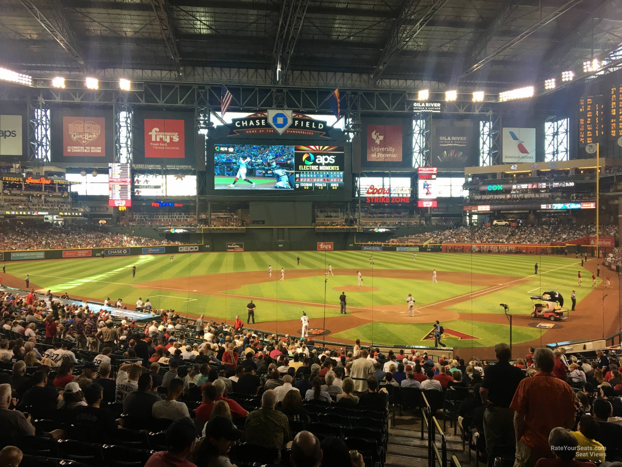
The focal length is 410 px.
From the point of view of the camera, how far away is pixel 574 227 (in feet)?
189

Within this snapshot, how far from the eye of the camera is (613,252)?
34.0 m

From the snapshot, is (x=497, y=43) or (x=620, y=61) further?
(x=497, y=43)

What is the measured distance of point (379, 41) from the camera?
58531mm

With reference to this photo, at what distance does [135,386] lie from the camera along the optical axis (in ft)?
22.1

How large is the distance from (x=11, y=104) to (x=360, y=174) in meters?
57.1

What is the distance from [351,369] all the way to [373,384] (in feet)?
9.95

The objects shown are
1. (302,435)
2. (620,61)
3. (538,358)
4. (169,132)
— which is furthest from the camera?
(169,132)

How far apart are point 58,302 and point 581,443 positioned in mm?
25023

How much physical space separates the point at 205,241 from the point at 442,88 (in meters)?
46.8

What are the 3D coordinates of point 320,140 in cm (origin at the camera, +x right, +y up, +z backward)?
(157, 1534, -6812)

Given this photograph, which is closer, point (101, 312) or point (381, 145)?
point (101, 312)

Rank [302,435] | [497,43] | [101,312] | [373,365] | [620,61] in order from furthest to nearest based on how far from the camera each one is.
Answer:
[497,43] > [620,61] > [101,312] > [373,365] > [302,435]

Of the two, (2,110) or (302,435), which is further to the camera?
(2,110)

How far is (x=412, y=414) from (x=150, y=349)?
778 cm

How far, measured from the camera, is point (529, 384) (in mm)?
4297

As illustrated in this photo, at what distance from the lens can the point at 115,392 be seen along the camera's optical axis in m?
7.12

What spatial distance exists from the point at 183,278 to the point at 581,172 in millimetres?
60876

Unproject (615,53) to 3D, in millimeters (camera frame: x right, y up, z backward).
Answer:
(37646, 22159, -50812)

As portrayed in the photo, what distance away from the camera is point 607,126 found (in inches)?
2226

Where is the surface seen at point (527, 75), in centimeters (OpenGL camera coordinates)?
(3510, 2549, -6662)

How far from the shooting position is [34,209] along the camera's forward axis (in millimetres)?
60031

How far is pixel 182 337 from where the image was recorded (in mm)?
13453
